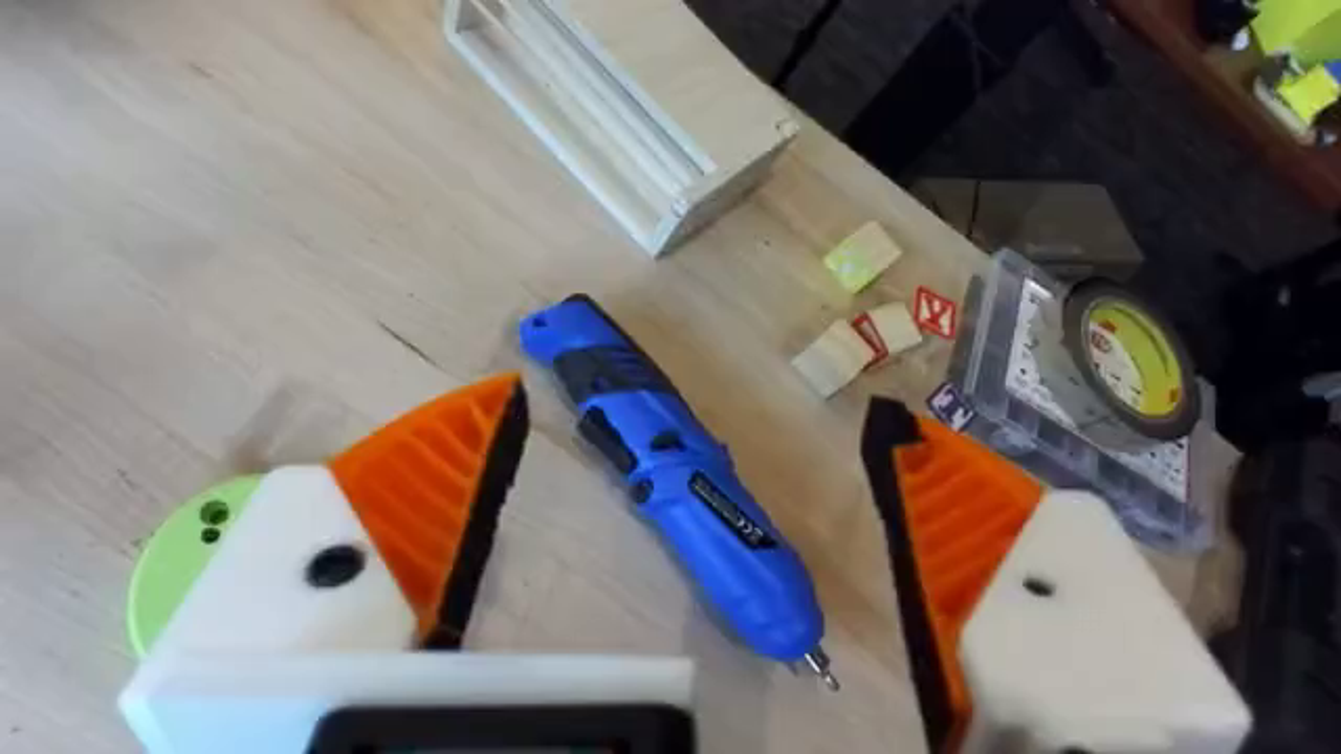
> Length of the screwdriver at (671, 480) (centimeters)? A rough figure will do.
The longest measurement of the screwdriver at (671, 480) is around 23 centimeters.
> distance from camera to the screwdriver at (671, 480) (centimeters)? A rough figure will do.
Relative to the camera, the screwdriver at (671, 480) sits at a depth of 35 centimeters.
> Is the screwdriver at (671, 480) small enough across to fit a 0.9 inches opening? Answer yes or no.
No.
